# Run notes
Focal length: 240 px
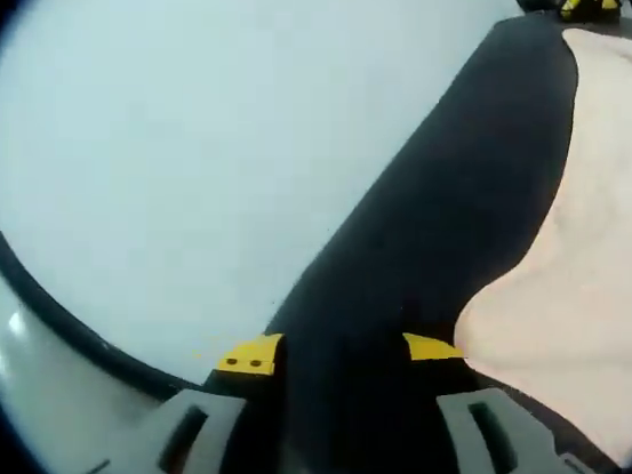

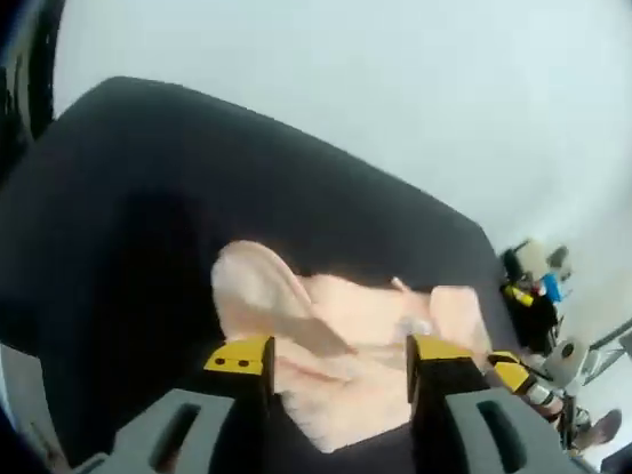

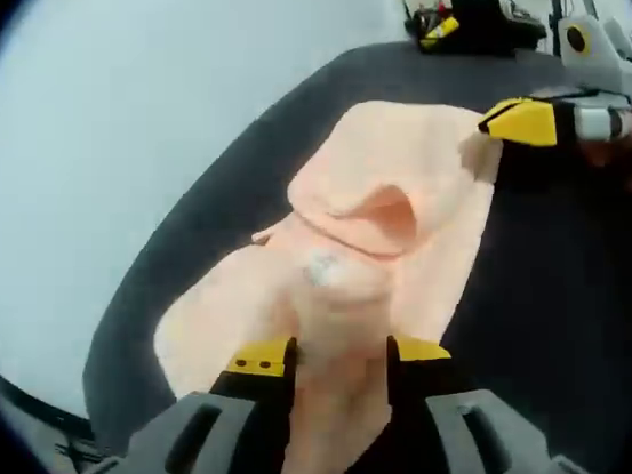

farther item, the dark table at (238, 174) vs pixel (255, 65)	Pixel (255, 65).
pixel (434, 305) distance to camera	120 mm.
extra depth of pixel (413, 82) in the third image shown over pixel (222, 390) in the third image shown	248 mm.
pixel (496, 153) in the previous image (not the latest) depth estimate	497 mm.
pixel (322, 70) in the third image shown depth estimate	552 mm.
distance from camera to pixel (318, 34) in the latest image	497 mm.
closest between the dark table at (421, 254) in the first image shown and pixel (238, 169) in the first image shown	The dark table at (421, 254) in the first image shown.
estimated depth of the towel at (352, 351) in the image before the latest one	213 mm.
